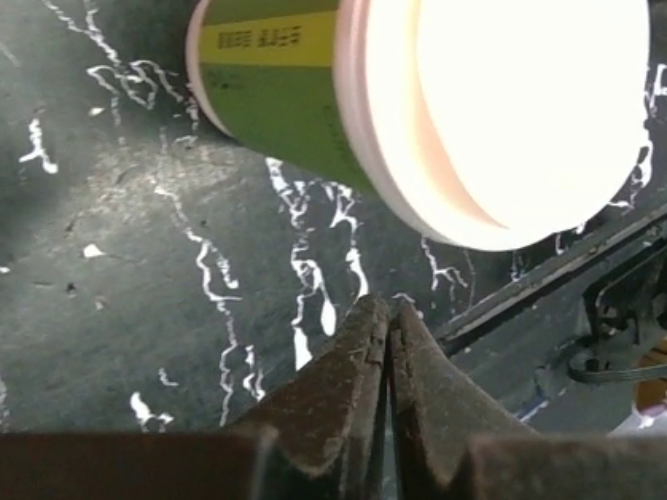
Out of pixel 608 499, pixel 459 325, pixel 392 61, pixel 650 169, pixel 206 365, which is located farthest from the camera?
pixel 650 169

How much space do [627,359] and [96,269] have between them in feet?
1.126

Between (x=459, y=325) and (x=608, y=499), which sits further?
(x=459, y=325)

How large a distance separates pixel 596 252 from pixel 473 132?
0.295 meters

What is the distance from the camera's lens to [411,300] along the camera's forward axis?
310 mm

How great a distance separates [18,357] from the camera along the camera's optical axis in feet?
0.705

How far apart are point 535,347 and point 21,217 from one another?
0.908 ft

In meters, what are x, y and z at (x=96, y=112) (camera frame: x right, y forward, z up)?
(-0.070, 0.212, 0.041)

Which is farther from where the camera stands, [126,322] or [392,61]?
[126,322]

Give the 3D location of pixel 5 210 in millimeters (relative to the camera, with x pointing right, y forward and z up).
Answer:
(-93, 204, 11)

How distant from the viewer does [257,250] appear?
256mm

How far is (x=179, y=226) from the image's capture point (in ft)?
0.776

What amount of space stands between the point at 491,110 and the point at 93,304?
146 mm

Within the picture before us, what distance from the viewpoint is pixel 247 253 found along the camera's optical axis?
25.5 centimetres

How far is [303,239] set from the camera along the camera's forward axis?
10.55 inches

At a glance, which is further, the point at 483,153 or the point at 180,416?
the point at 180,416

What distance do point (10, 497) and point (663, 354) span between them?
0.503m

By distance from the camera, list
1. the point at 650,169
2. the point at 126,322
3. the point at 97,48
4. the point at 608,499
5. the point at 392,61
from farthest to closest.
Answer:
the point at 650,169 > the point at 126,322 > the point at 97,48 > the point at 392,61 > the point at 608,499

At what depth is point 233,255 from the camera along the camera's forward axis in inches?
9.89

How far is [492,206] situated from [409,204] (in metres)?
0.017

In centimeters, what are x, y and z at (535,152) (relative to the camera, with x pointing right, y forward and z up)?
(4.4, 14.6, 2.1)

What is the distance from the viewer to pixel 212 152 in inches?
9.34

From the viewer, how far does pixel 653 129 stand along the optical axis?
407 millimetres
